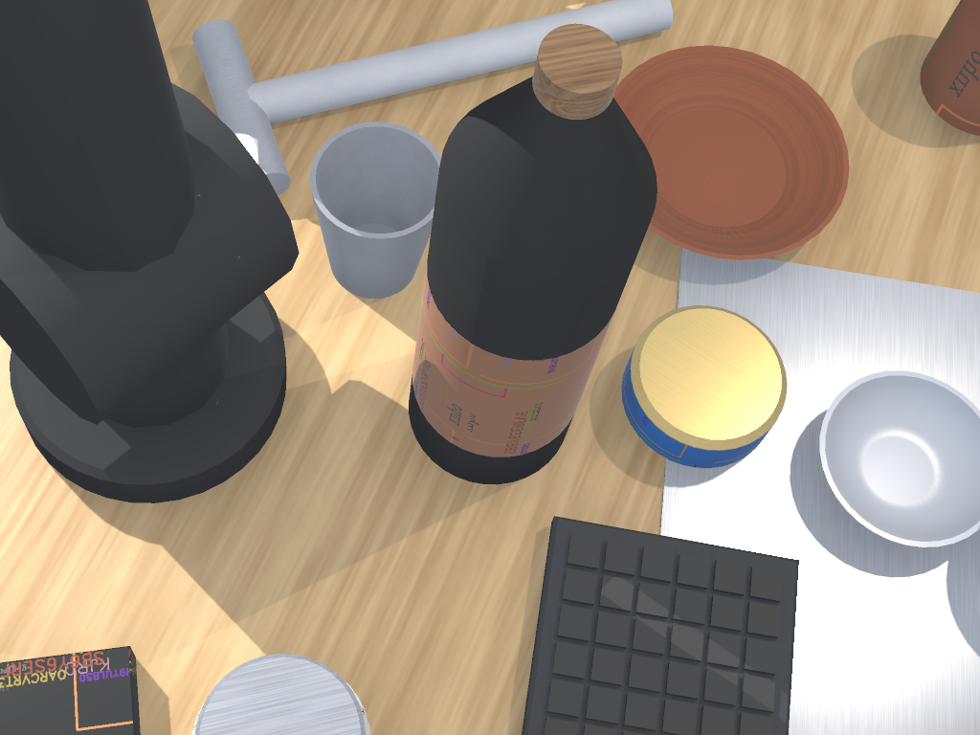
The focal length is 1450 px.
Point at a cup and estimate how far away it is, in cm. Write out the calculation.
Position in the image: (375, 199)
Edge pixels: (357, 294), (381, 123)
Size in the image = √((381 − 357)² + (294 − 123)²) = 173 px
Real size ≈ 9.7 cm
Distance = focal length × real size / size in the image = 1450 × 9.7 / 173 = 81.3 cm
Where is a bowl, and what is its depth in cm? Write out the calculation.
Position in the image: (904, 457)
Edge pixels: (899, 370), (899, 543)
Size in the image = 543 − 370 = 173 px
Real size ≈ 9.7 cm
Distance = focal length × real size / size in the image = 1450 × 9.7 / 173 = 81.3 cm
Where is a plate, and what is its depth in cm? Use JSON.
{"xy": [735, 151], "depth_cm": 87.2}
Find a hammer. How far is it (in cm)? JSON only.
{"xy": [385, 70], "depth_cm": 84.8}
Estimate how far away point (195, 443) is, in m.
0.727
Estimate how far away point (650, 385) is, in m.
0.765
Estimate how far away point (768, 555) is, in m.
0.756
